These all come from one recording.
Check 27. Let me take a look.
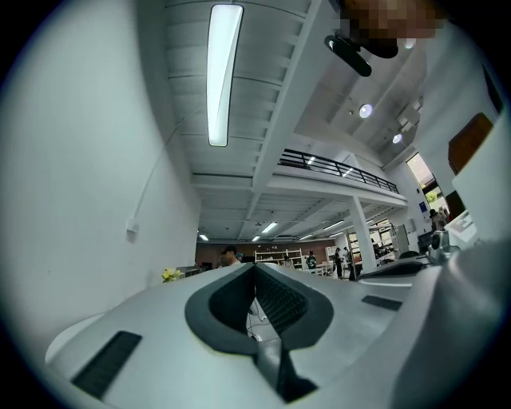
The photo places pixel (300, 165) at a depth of 9.5 feet.
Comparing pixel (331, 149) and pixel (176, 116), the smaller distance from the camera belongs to pixel (176, 116).
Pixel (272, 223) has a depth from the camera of 12.5 feet.
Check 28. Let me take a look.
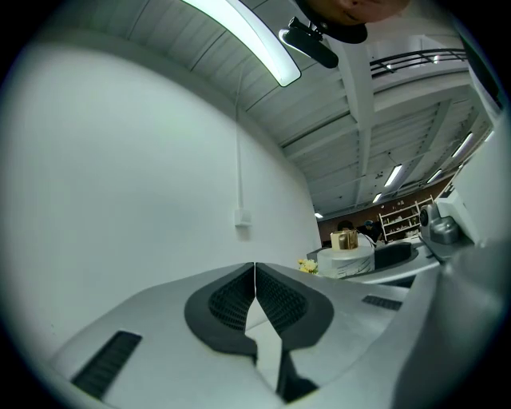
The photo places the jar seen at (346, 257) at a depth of 0.3 feet.
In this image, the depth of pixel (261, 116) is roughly 4.1 feet.
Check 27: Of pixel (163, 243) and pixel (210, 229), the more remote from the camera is pixel (210, 229).
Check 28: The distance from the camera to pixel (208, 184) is 1.8 feet.
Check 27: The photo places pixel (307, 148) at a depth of 12.5 feet.
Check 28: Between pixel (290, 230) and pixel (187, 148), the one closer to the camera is pixel (187, 148).
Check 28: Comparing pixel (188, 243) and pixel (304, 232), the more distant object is pixel (304, 232).
